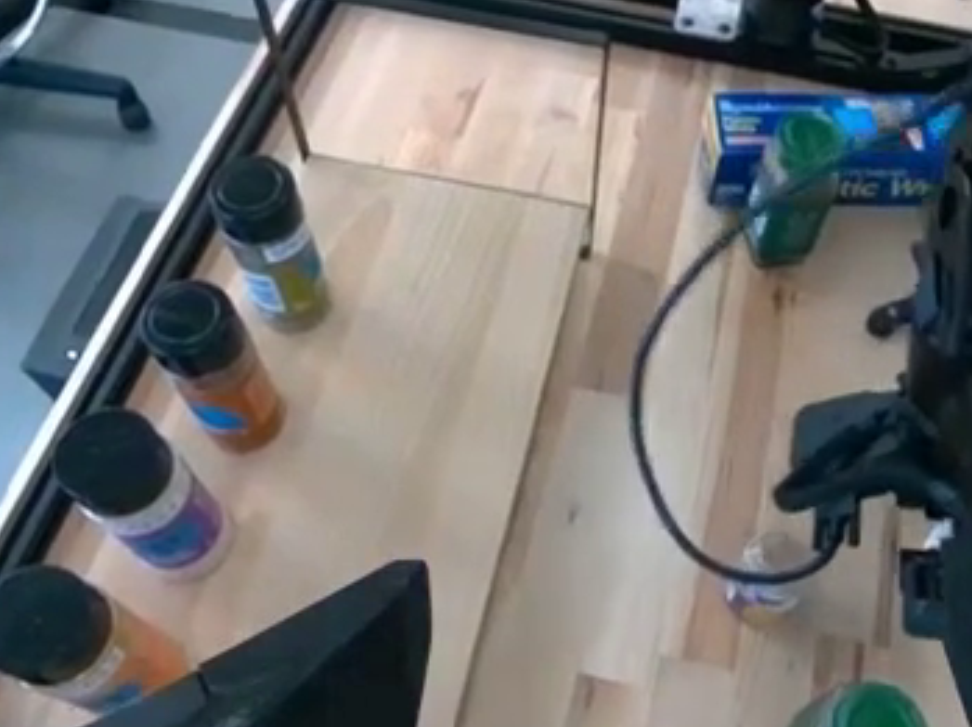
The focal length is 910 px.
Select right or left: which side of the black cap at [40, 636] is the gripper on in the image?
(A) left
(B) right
(B) right
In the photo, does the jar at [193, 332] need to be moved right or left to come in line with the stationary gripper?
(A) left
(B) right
(B) right
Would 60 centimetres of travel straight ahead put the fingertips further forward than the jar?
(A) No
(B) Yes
(B) Yes
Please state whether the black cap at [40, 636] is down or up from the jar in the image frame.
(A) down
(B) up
(A) down
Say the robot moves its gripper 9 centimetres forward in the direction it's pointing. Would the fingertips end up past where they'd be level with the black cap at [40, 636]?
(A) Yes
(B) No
(B) No
